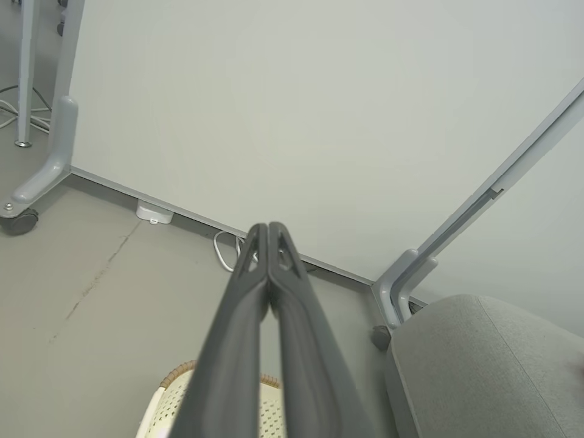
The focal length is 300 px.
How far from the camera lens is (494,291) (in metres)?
1.014

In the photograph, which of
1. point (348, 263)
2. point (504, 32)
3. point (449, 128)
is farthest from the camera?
point (348, 263)

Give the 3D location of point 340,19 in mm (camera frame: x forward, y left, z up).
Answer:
(553, -94, 380)

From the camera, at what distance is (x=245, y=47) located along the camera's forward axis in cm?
57.1

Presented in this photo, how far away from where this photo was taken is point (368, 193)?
2.552ft

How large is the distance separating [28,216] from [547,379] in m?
0.983

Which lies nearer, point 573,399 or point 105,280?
point 573,399

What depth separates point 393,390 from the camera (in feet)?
2.214

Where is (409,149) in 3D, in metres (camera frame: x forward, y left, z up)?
(0.714, -0.281, 0.165)

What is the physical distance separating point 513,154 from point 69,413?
1.032 metres

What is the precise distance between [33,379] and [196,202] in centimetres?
47.0

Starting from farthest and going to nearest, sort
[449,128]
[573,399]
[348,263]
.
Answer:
[348,263], [449,128], [573,399]

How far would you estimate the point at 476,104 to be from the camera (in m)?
0.659

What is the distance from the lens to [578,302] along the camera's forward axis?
1.062m

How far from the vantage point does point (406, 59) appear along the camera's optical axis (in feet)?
1.970

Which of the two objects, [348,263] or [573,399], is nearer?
[573,399]

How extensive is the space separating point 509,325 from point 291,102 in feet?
1.999

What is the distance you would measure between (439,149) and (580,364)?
1.617 ft

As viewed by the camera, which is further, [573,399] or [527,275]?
[527,275]

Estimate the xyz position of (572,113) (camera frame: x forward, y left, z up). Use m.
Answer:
(0.679, -0.649, 0.244)

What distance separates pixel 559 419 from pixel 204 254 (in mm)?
751

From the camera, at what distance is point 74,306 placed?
1.766ft

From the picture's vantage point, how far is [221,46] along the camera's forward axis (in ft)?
1.860
